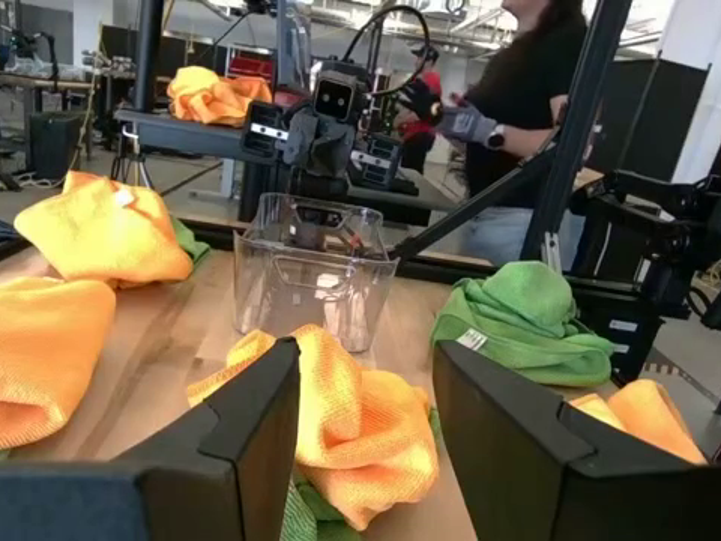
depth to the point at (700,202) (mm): 782
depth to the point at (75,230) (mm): 529
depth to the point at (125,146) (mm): 1107
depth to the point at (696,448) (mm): 399
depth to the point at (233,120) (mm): 1063
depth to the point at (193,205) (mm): 3671
